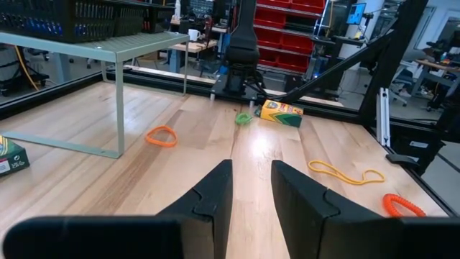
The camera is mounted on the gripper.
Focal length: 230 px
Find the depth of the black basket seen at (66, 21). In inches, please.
10.4
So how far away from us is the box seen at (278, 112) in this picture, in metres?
0.549
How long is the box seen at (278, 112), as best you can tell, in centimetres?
9.5
